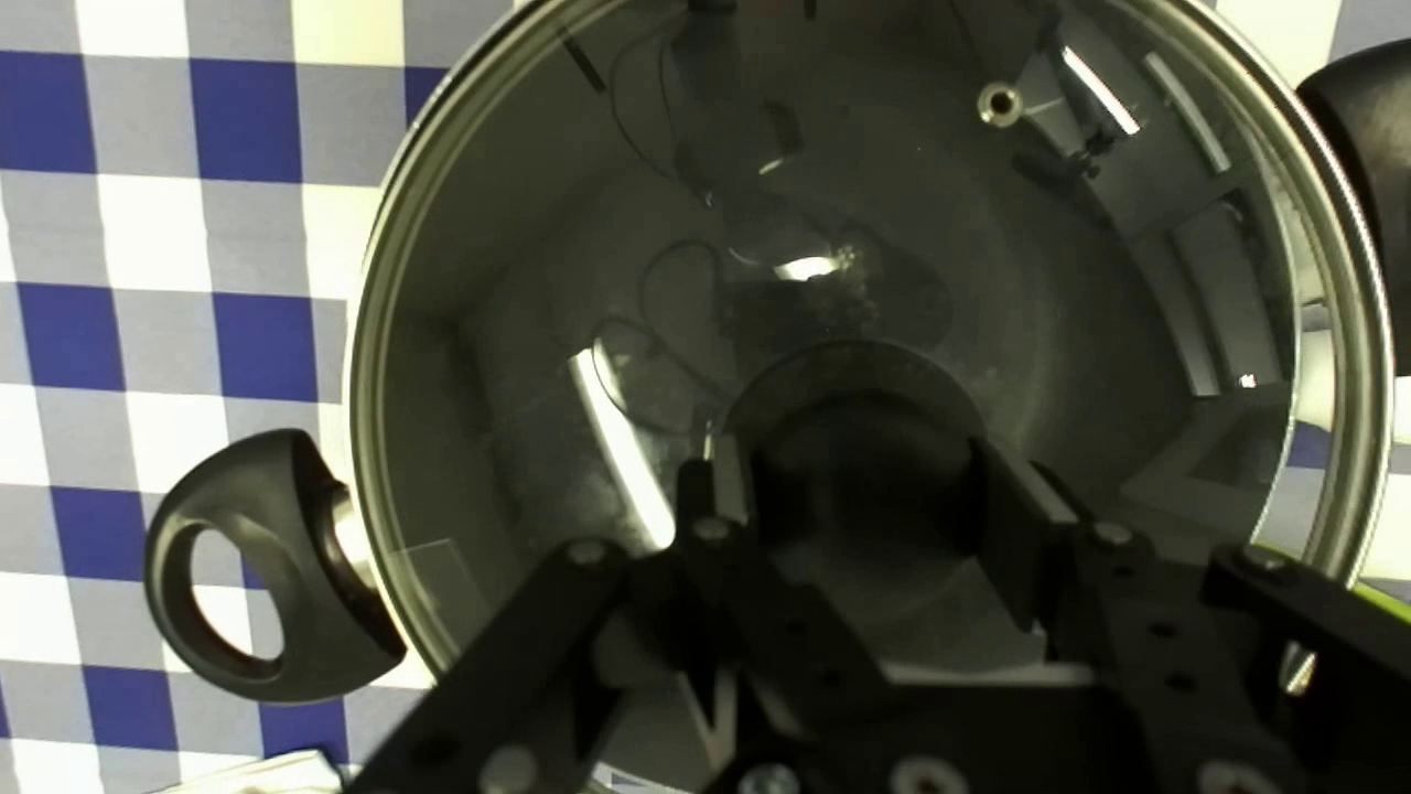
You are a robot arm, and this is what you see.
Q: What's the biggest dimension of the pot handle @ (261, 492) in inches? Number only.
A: 3
